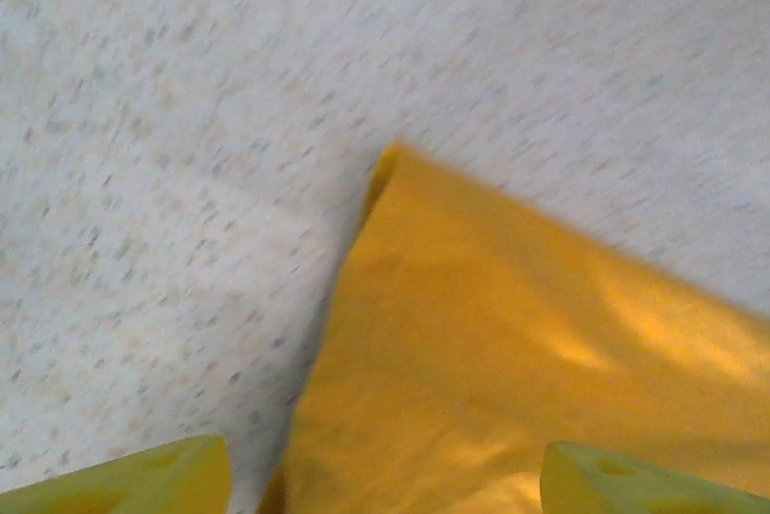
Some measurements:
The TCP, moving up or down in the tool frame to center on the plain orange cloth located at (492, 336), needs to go 3 cm down.
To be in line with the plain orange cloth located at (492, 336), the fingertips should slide 4 cm right.
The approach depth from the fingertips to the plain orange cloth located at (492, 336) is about 10 cm.
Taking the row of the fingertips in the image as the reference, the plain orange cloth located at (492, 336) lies above it.
